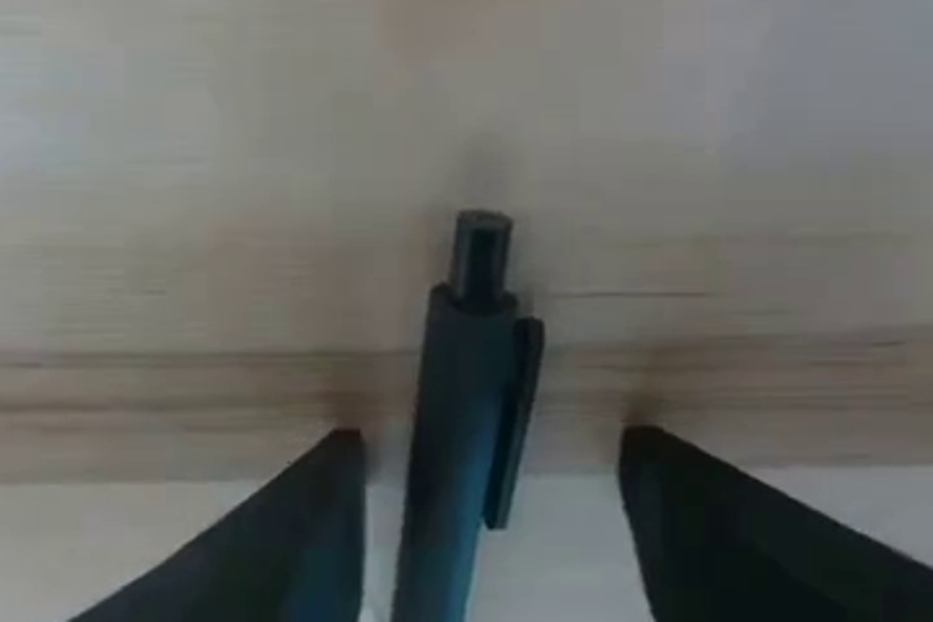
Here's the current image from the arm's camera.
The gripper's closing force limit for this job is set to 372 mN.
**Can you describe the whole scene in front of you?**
A dark pen with a push button and a clip lies on a pale wooden surface with horizontal grain. The tips of two dark gripper fingers reach in from the bottom, one on each side of the pen. The image is a bit blurry, and no other objects are in view.

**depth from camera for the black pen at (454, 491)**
Around 3.7 inches.

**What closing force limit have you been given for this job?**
The closing force limit is 372 mN.

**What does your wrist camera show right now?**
It shows a dark click pen with a side clip lying on a light wooden surface, between two dark gripper fingers.

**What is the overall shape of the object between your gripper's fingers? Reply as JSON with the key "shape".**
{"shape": "long and thin, roughly cylindrical"}

